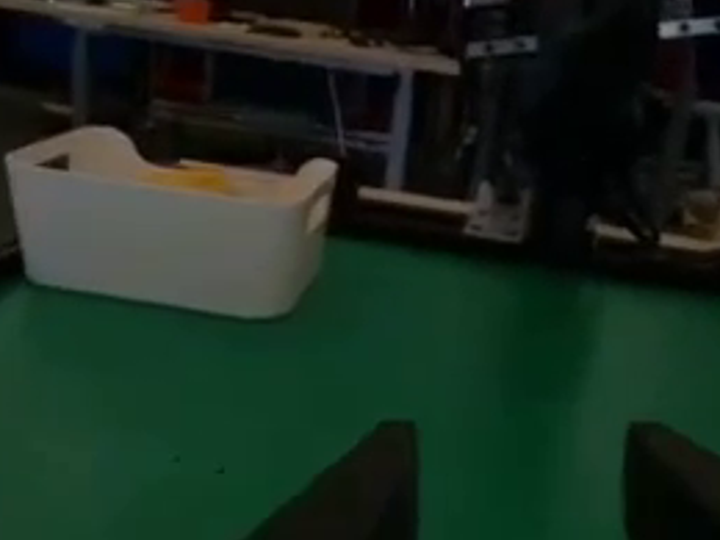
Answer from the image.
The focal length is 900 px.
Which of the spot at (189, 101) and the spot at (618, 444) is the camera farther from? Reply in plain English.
Of the spot at (189, 101) and the spot at (618, 444), the one with the larger depth is the spot at (189, 101).
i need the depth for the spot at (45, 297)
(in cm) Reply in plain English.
The spot at (45, 297) lies at roughly 60.1 cm from the camera.
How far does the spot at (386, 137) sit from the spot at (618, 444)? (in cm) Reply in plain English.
Taking depth into account, the spot at (618, 444) and the spot at (386, 137) are 265.0 cm apart.
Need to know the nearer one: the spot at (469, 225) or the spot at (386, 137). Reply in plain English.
Of the spot at (469, 225) and the spot at (386, 137), the one in front from the camera's view is the spot at (469, 225).
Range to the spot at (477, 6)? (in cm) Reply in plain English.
The camera depth at the spot at (477, 6) is 58.4 cm.
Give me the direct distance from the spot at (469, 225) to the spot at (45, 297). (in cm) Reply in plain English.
The real-world distance between the spot at (469, 225) and the spot at (45, 297) is approximately 34.9 cm.
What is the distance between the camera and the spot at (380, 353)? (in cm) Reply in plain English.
From the look of it, the spot at (380, 353) is 56.5 cm from the camera.
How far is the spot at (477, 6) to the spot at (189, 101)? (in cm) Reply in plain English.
The spot at (189, 101) lies at a distance from the spot at (477, 6) of about 281.8 cm.
